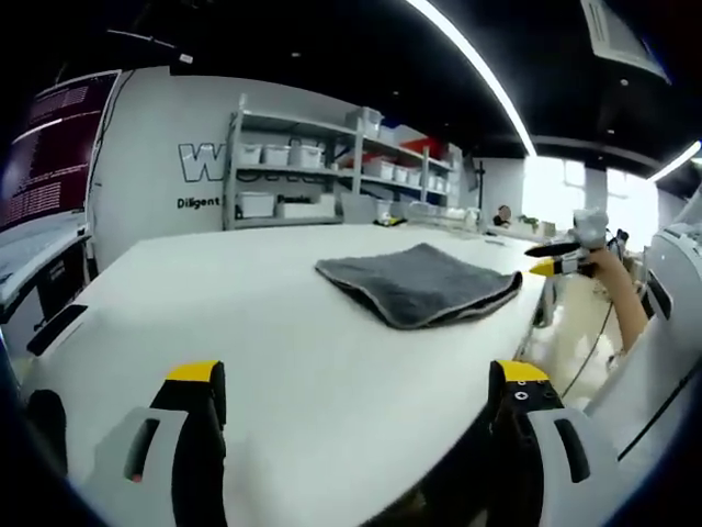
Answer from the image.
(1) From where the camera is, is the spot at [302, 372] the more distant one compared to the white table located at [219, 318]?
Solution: No
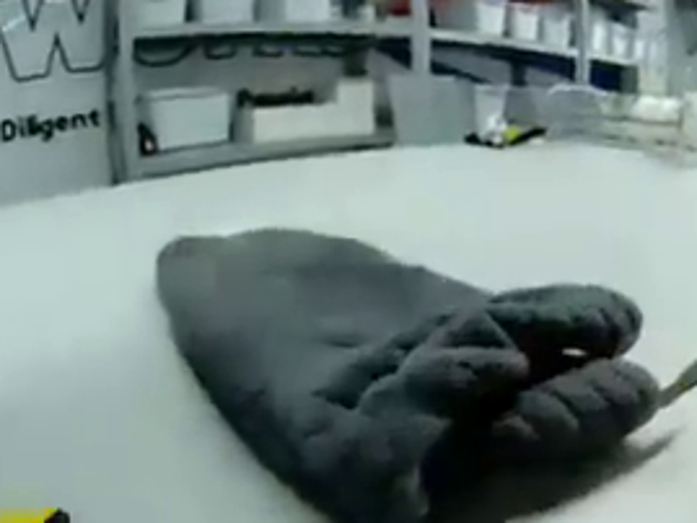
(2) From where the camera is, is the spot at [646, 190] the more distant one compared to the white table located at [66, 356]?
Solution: Yes
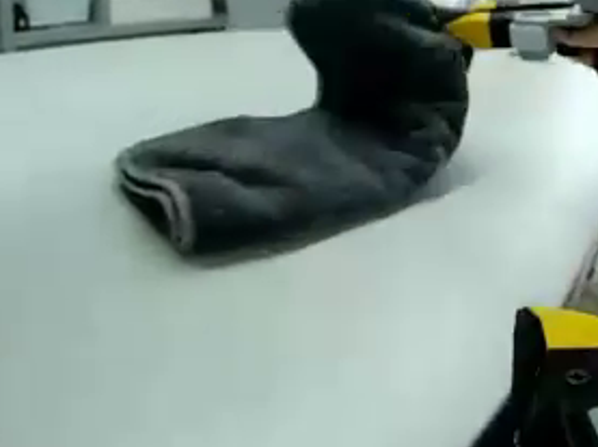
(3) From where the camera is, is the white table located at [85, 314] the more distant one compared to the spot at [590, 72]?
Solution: No
